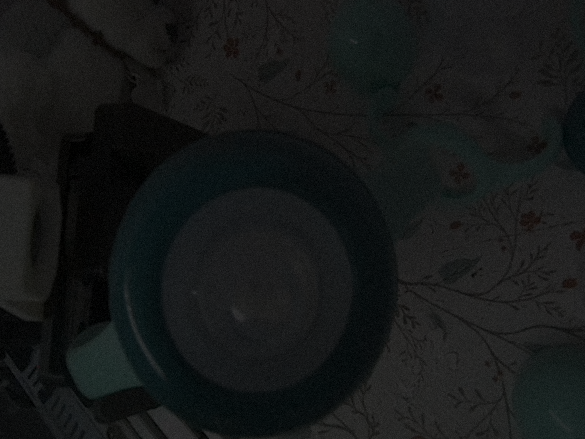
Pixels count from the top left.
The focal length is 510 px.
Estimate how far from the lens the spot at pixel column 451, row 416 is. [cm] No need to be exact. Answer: About 36 cm
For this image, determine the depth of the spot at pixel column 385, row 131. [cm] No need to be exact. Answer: About 41 cm
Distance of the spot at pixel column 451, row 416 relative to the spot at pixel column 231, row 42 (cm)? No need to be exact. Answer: About 35 cm
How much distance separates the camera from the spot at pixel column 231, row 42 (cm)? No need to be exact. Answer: About 48 cm
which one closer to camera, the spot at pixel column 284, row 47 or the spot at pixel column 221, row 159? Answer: The spot at pixel column 221, row 159
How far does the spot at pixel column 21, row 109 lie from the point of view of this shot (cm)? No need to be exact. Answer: About 43 cm
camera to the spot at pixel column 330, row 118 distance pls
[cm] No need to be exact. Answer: About 43 cm
